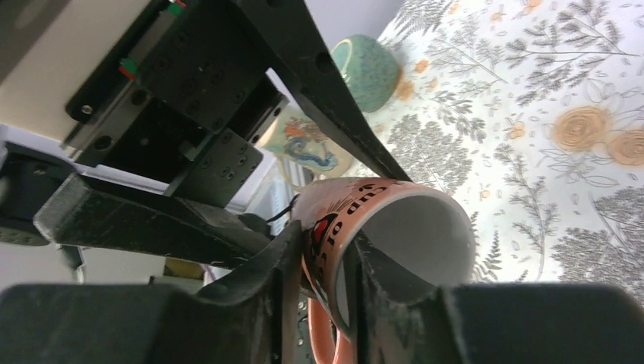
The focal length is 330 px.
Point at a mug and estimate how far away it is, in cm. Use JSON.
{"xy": [412, 221], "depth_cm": 15.2}
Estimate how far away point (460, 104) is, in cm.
37.9
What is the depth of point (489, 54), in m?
0.364
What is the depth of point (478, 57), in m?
0.376
